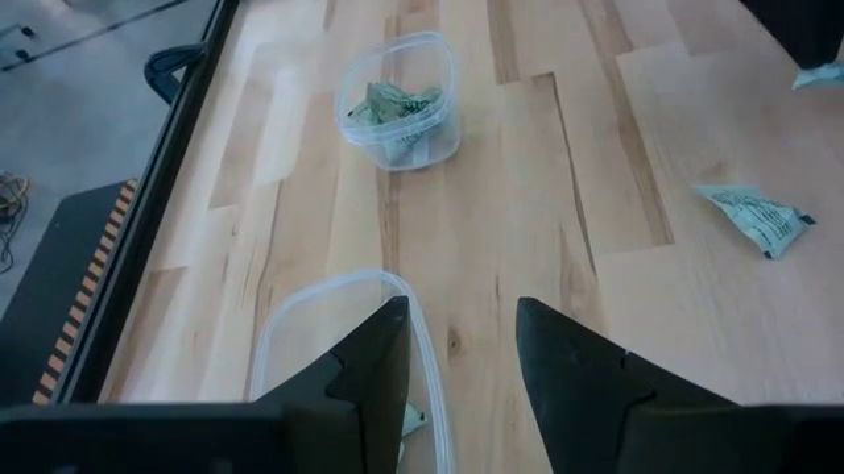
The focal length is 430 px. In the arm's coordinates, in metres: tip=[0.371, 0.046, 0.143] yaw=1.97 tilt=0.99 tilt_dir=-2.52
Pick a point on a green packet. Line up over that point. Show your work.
Green packet: at (772, 223)
Where the gripper would land: (533, 422)
Gap right in the picture ≈ 0.132 m
Gap up in the picture ≈ 0.079 m
Picture right, in the arm's axes = (cos(yaw), sin(yaw)) = (cos(1.97), sin(1.97)) = (-0.389, 0.921)
Picture up, in the arm's axes = (-sin(yaw), cos(yaw)) = (-0.921, -0.389)
Move = gap right × picture right + gap up × picture up = 0.132 × (-0.389, 0.921) + 0.079 × (-0.921, -0.389) = (-0.124, 0.091) m
New position = tip + move = (0.371, 0.046) + (-0.124, 0.091) = (0.247, 0.137) m
Distance to move = √((-0.124)² + 0.091²) = 0.154 m
Lined up to begin with (within 0.02 m)? 0.154 ≥ 0.02, so no
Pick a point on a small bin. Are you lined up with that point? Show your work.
Small bin: at (323, 311)
Where the gripper would land: (533, 422)
Gap right in the picture ≈ -0.127 m
Gap up in the picture ≈ 0.077 m
Picture right, in the arm's axes = (cos(yaw), sin(yaw)) = (cos(1.97), sin(1.97)) = (-0.389, 0.921)
Picture up, in the arm's axes = (-sin(yaw), cos(yaw)) = (-0.921, -0.389)
Move = gap right × picture right + gap up × picture up = -0.127 × (-0.389, 0.921) + 0.077 × (-0.921, -0.389) = (-0.022, -0.147) m
New position = tip + move = (0.371, 0.046) + (-0.022, -0.147) = (0.349, -0.101) m
Distance to move = √((-0.022)² + (-0.147)²) = 0.149 m
Lined up (within 0.02 m)? 0.149 ≥ 0.02, so no
